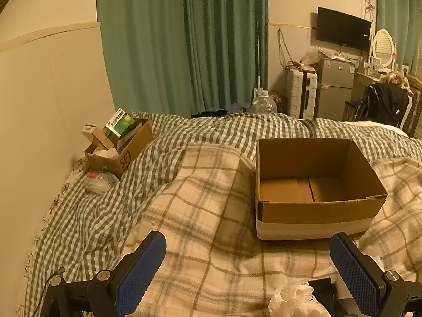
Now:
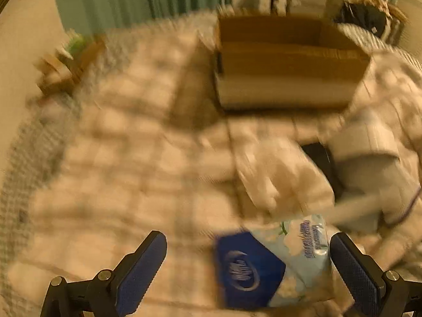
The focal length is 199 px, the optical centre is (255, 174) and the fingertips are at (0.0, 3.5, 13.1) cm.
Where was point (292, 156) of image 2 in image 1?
[305, 302]
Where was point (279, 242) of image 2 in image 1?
out of view
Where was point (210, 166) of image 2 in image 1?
[246, 293]
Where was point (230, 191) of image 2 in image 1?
[260, 314]
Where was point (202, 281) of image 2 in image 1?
out of view
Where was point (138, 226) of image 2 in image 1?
out of view
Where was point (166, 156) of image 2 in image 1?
[211, 278]
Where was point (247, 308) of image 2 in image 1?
out of view
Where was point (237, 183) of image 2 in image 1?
[265, 308]
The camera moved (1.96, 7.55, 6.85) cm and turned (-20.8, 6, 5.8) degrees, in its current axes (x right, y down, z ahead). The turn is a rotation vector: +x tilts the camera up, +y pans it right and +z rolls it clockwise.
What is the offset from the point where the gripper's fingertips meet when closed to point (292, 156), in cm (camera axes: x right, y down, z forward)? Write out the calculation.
Match in image 1: (305, 302)
Lens distortion: too large to triangulate
Depth ≈ 15.9 cm
Right of the camera = (x − centre x) × depth ÷ focal length = (292 − 255) × 15.9 ÷ 199 = 3.0 cm
Down from the camera = (y − centre y) × depth ÷ focal length = (156 − 174) × 15.9 ÷ 199 = -1.4 cm
From the fingertips = (right, down, depth) − fingertips = (3.0, -1.4, 15.9) − (0.0, 3.5, 13.1) = (3.0, -4.9, 2.8) cm
Between the fingers? no
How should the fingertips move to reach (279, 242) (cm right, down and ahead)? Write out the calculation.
Match in image 1: out of view, so can't triangulate
Depth ≈ 11.0 cm
Right of the camera ≈ 1.4 cm
Down from the camera ≈ 4.0 cm
From the fingertips = (right, down, depth) − fingertips = (1.4, 4.0, 11.0) − (0.0, 3.5, 13.1) = (1.4, 0.5, -2.1) cm
Between the fingers? yes
